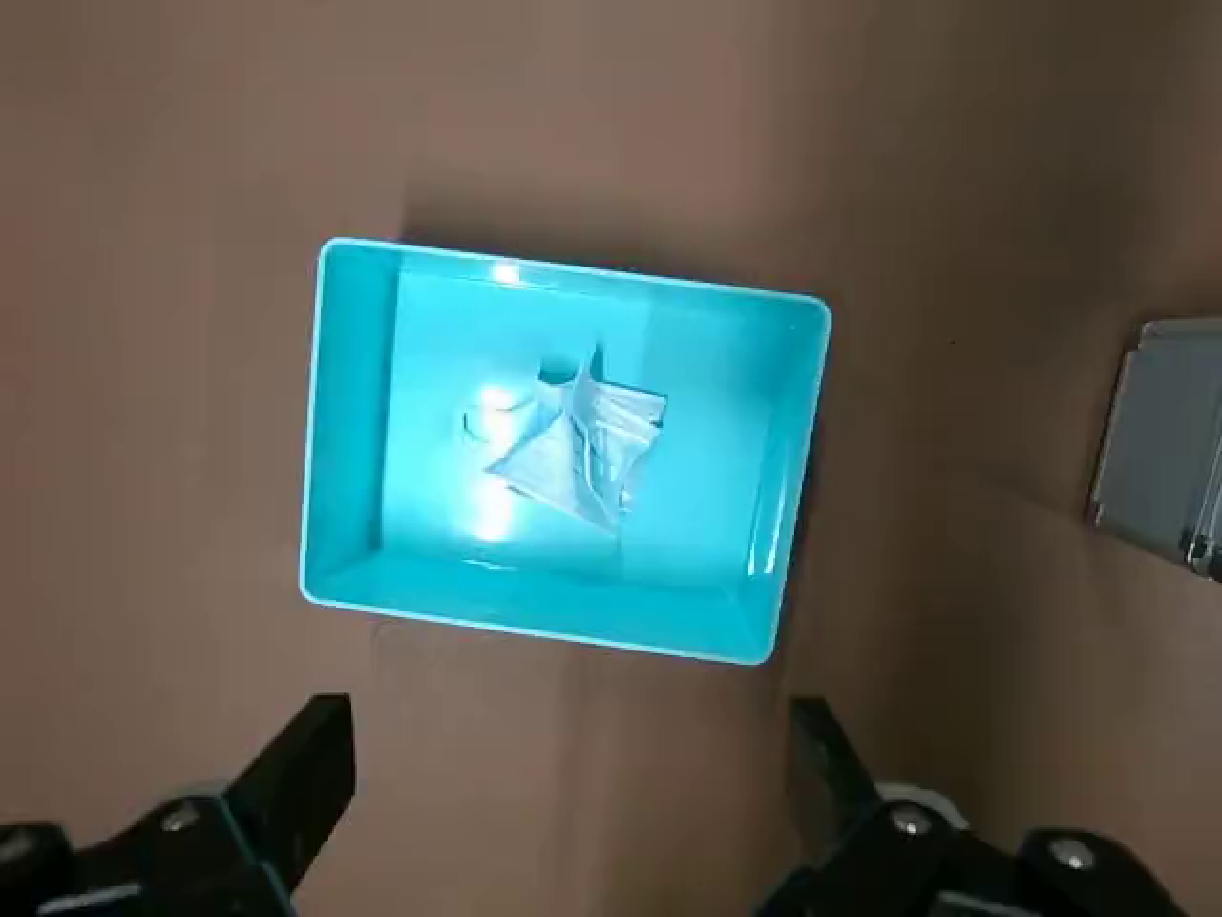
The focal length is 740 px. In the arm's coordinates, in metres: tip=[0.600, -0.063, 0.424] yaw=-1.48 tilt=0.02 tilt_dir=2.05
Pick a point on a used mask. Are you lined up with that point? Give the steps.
Used mask: at (564, 440)
Spot straight below the gripper: (624, 462)
Error right in the image ≈ -0.040 m
Error up in the image ≈ 0.021 m
Image right, in the arm's axes = (cos(yaw), sin(yaw)) = (cos(-1.48), sin(-1.48)) = (0.091, -0.996)
Image up, in the arm's axes = (-sin(yaw), cos(yaw)) = (0.996, 0.091)
Move = error right × image right + error up × image up = -0.040 × (0.091, -0.996) + 0.021 × (0.996, 0.091) = (0.017, 0.042) m
New position = tip + move = (0.600, -0.063) + (0.017, 0.042) = (0.617, -0.021) m
Distance to move = √(0.017² + 0.042²) = 0.045 m
Lined up (within 0.02 m)? 0.045 ≥ 0.02, so no
